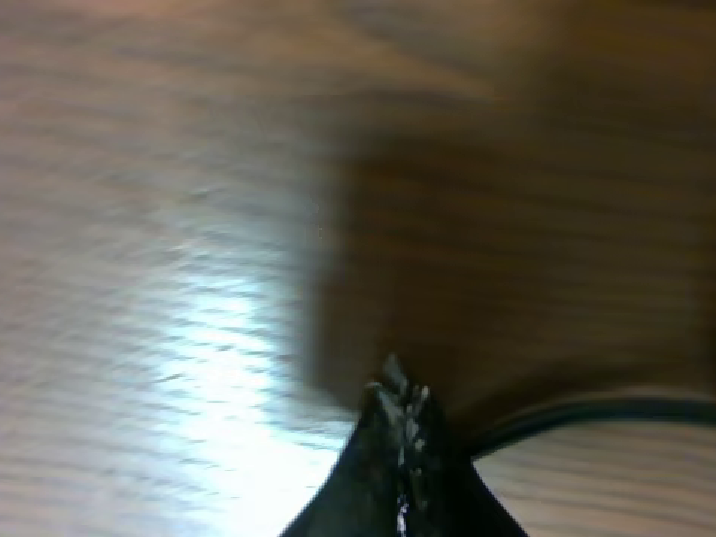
the spot at (387, 149) z distance from camera (cm):
8.7
depth reading for the spot at (21, 457) (cm):
10.9
camera-to-spot at (36, 72) distance (cm):
8.9
